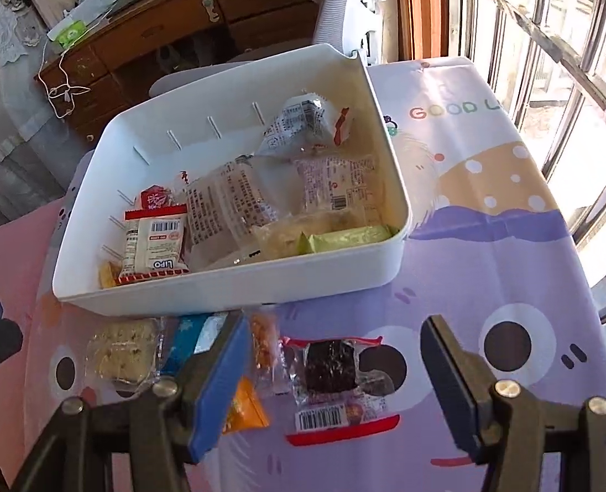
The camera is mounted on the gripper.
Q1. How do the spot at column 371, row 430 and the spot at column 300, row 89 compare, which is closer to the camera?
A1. The spot at column 371, row 430.

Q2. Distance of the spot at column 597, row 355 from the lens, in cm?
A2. 18.4 cm.

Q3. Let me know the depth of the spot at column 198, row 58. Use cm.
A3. 131.2 cm.

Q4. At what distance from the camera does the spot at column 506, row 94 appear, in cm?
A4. 47.8 cm.

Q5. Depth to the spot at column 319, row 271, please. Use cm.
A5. 21.7 cm.

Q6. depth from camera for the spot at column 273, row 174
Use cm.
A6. 32.9 cm.

